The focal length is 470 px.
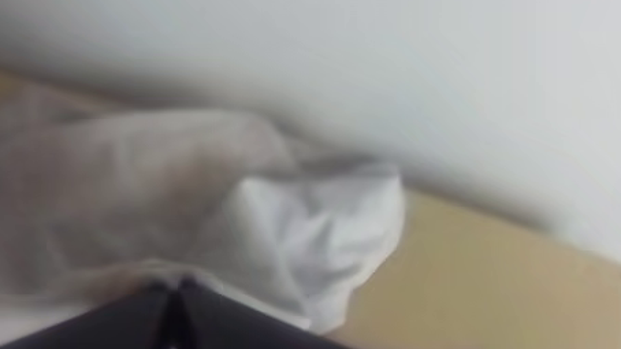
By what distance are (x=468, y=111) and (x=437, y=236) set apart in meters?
0.175

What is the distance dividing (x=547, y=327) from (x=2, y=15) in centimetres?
84.7

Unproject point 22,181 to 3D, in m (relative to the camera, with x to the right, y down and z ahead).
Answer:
(-0.264, 0.007, 0.377)

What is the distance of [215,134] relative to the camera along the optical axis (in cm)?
44.9

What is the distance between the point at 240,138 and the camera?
1.496ft

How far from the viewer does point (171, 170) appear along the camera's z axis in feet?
1.350

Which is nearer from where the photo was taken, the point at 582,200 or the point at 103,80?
the point at 582,200

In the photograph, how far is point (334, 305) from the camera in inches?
13.44

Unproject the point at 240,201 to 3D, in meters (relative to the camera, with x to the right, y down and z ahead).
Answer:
(-0.053, 0.021, 0.352)

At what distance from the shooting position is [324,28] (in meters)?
0.519

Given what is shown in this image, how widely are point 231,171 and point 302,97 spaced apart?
19.5 centimetres

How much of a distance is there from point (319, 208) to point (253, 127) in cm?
14.3

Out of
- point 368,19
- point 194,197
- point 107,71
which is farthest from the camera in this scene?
point 107,71

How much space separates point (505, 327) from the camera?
37.5 centimetres

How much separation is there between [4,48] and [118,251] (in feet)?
1.817

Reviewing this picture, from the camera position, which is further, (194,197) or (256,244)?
(194,197)

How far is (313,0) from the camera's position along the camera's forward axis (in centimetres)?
50.0

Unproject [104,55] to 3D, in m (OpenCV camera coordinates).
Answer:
(-0.291, -0.175, 0.617)

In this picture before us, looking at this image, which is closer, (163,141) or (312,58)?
(163,141)

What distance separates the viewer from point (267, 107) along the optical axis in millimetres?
608

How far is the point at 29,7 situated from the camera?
0.588 metres

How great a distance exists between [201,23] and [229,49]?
0.155 feet

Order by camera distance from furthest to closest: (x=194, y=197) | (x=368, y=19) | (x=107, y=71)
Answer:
1. (x=107, y=71)
2. (x=368, y=19)
3. (x=194, y=197)
